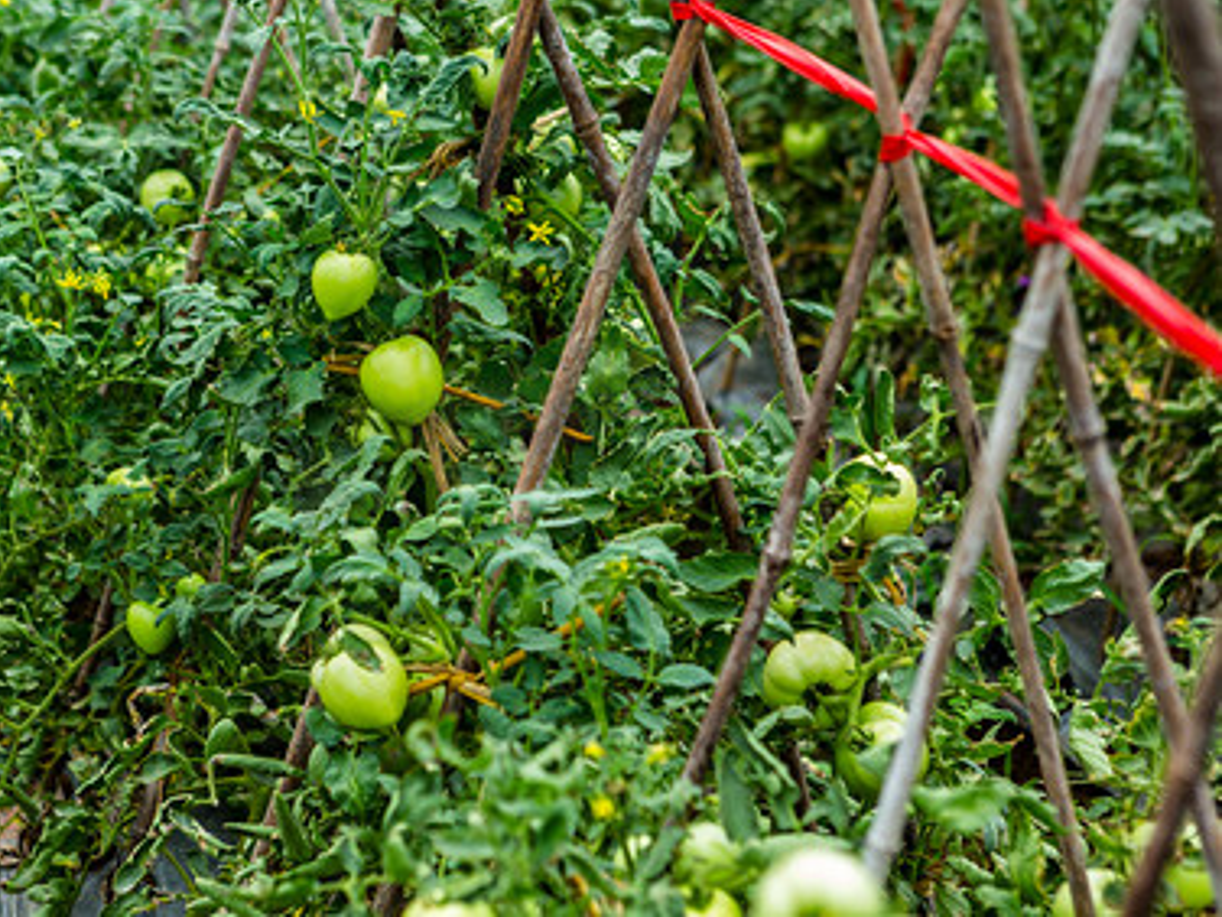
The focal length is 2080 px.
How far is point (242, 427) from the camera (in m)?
1.591
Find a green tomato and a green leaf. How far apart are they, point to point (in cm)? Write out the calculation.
Green tomato: pixel (362, 681), depth: about 132.2 cm
Green leaf: pixel (966, 804), depth: about 123.3 cm
Gap across the image: about 37.0 cm
Depth gap = 132.2 - 123.3 = 8.9 cm
Total distance = sqrt(gap across the image^2 + depth gap^2) = sqrt(37.0^2 + 8.9^2) = 38.1 cm
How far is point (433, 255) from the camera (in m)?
1.523
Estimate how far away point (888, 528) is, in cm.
144.7
